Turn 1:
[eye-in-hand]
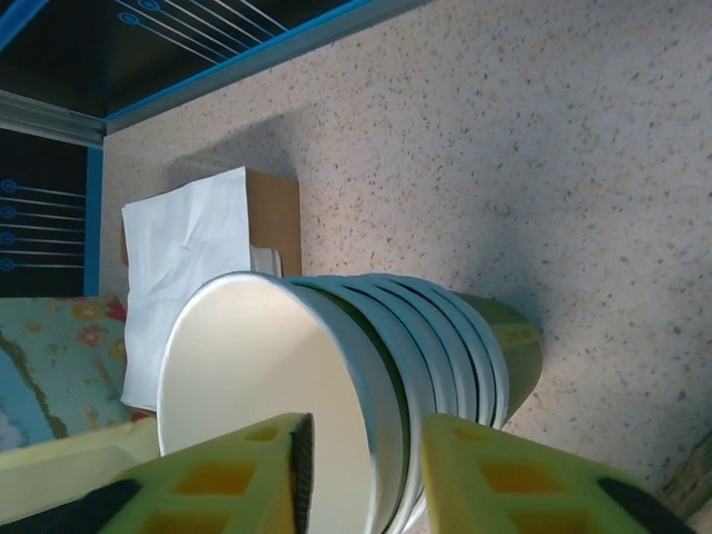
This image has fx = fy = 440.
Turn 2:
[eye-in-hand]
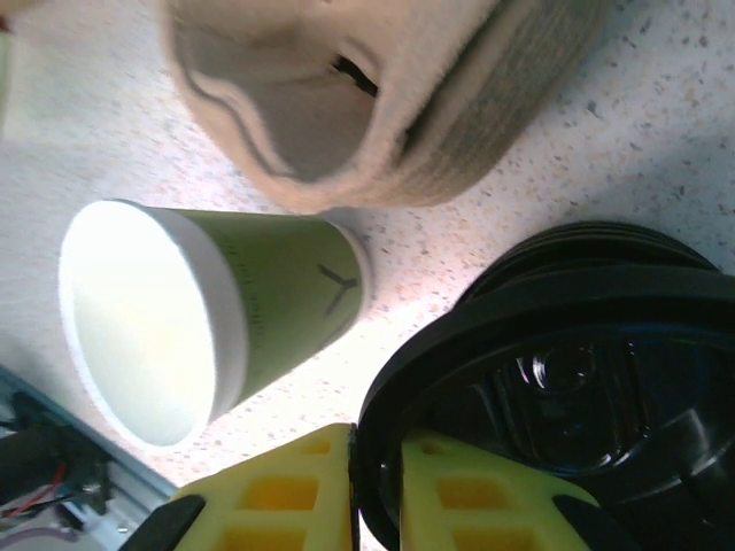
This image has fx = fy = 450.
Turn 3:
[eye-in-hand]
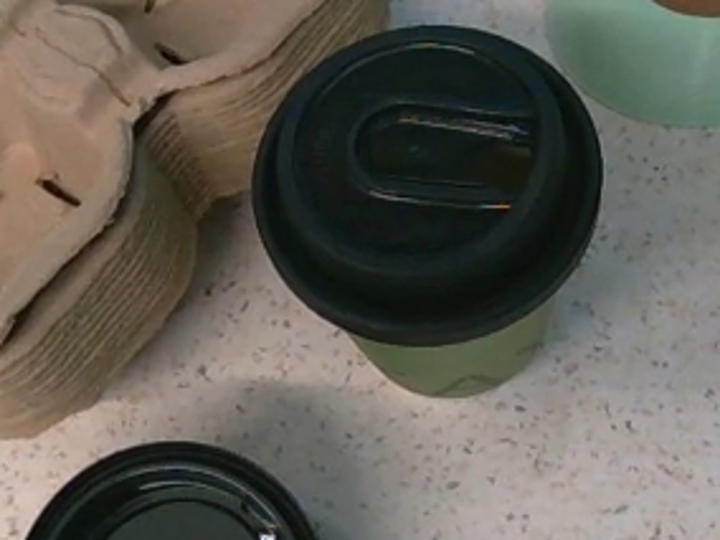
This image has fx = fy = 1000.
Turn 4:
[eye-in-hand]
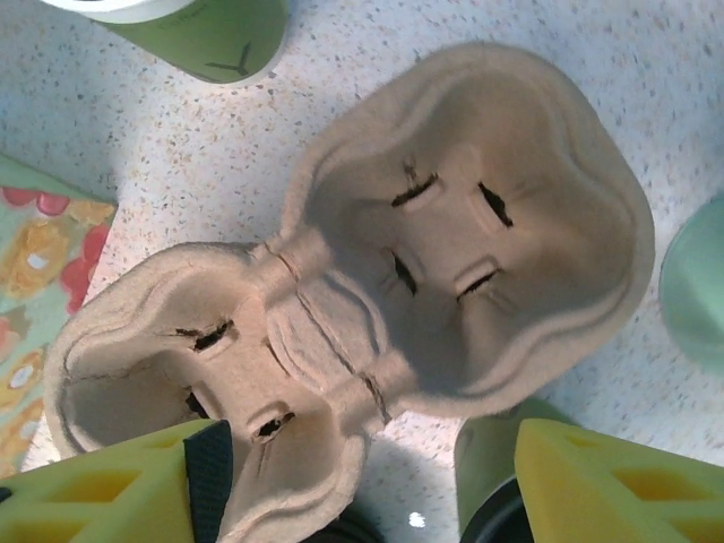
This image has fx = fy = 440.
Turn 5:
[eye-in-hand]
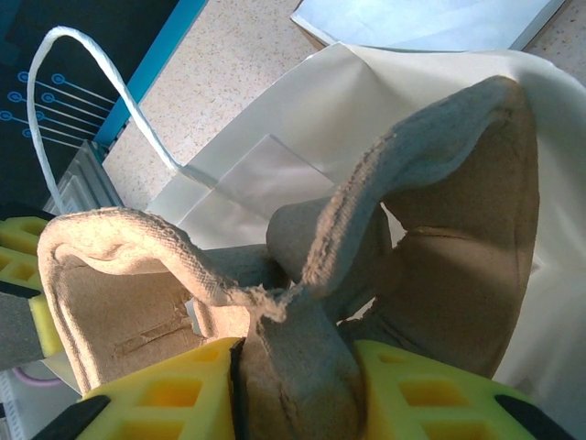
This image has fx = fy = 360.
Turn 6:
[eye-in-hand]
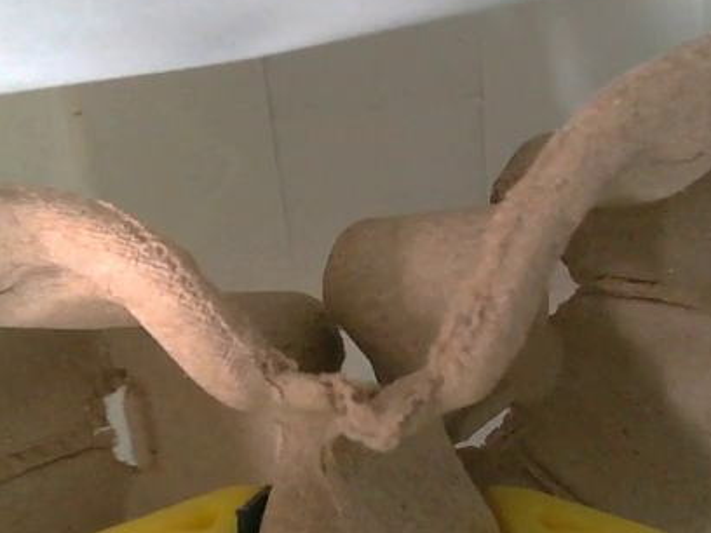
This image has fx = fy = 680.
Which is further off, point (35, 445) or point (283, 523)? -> Point (35, 445).
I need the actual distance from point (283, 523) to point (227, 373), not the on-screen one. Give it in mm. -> 16 millimetres.
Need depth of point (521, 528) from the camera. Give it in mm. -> 74 millimetres.
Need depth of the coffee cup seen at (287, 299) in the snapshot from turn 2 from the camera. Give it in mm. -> 161 millimetres.
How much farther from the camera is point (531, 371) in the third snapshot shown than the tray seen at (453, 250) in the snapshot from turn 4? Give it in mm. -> 162 millimetres.
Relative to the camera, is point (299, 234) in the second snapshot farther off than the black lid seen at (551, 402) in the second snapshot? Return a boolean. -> True
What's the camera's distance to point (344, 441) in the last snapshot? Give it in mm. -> 69 millimetres.
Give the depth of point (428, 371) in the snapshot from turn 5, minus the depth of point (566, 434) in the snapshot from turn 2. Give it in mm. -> -22 millimetres.
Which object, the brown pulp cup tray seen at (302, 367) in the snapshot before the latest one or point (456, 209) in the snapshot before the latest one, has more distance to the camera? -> Point (456, 209) in the snapshot before the latest one.
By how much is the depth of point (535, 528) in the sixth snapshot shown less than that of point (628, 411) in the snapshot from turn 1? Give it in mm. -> 152 millimetres.
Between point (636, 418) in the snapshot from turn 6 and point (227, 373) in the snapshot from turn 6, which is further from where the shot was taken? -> Point (636, 418) in the snapshot from turn 6.
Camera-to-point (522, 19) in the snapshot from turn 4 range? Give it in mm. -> 226 millimetres.
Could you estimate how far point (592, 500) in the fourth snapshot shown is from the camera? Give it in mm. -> 62 millimetres.
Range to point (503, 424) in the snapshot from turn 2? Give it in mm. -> 93 millimetres.
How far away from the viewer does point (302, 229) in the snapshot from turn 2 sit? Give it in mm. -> 193 millimetres.
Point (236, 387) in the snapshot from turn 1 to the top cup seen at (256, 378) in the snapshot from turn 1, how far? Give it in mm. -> 8 millimetres.
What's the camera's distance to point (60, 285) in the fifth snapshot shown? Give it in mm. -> 116 millimetres.
